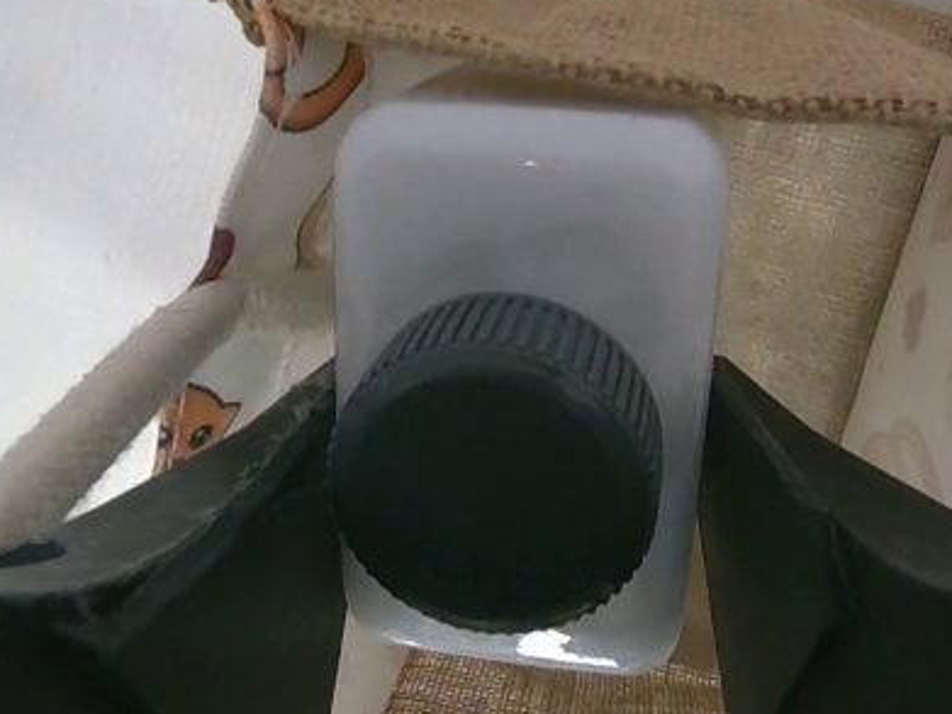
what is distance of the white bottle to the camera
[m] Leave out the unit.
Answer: 0.104
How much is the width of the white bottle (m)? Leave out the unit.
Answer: 0.044
